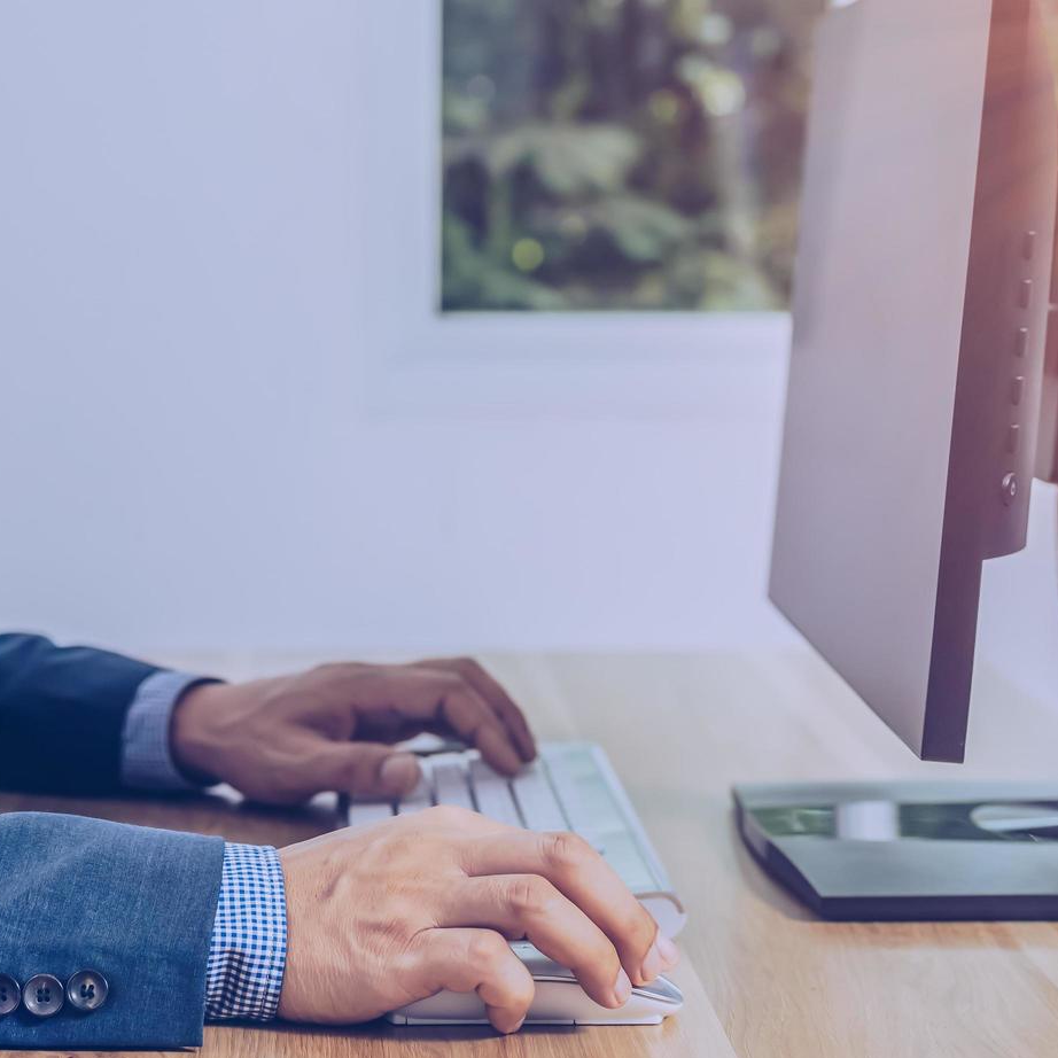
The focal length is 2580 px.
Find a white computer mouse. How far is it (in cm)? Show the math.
Position in the image: (550, 1002)
Edges: (390, 1012), (684, 997)
Apparent span = √((684 - 390)² + (1012 - 997)²) = 294 px
Real span ≈ 9.9 cm
Depth = focal length × real span / apparent span = 2580 × 9.9 / 294 = 86.9 cm
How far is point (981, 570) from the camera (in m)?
0.915
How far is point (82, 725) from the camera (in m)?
1.197
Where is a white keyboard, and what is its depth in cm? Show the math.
Position in the image: (547, 809)
Edges: (355, 801), (686, 909)
Apparent span = √((686 - 355)² + (909 - 801)²) = 348 px
Real span ≈ 14.9 cm
Depth = focal length × real span / apparent span = 2580 × 14.9 / 348 = 110.5 cm
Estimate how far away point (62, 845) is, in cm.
87.5
